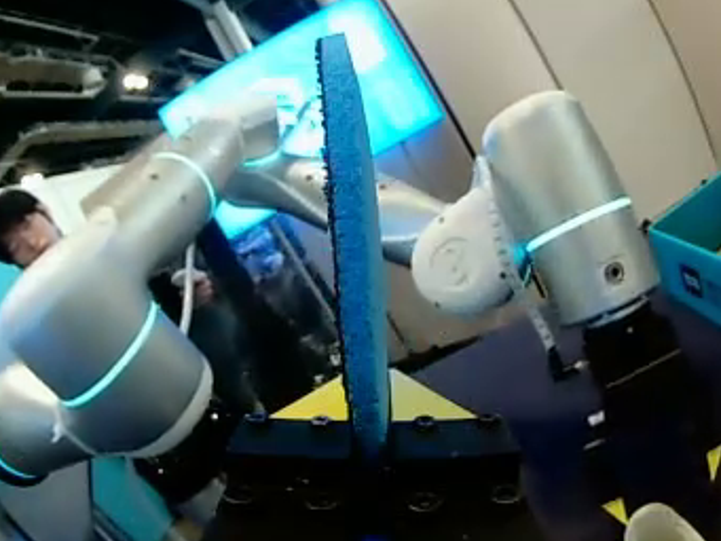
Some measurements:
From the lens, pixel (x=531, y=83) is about 1898 millimetres away.
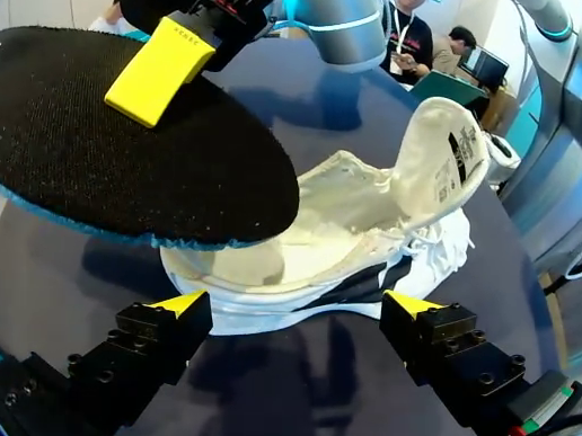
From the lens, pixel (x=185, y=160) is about 64 millimetres away.
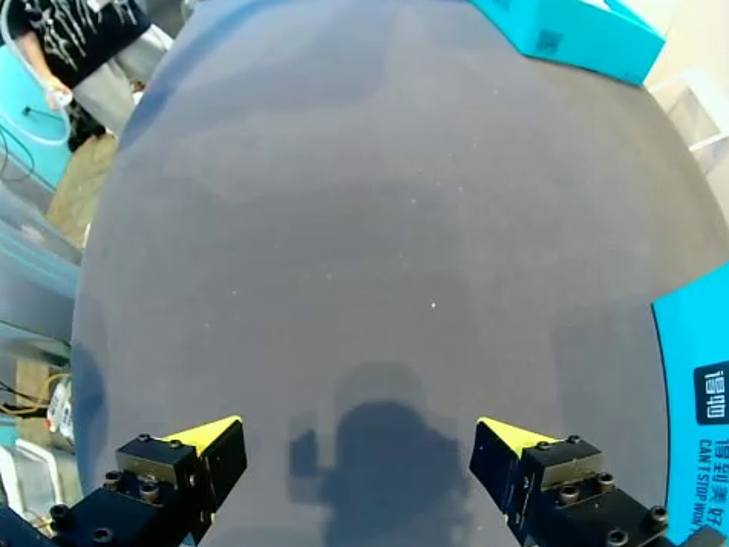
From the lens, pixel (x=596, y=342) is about 229 millimetres away.
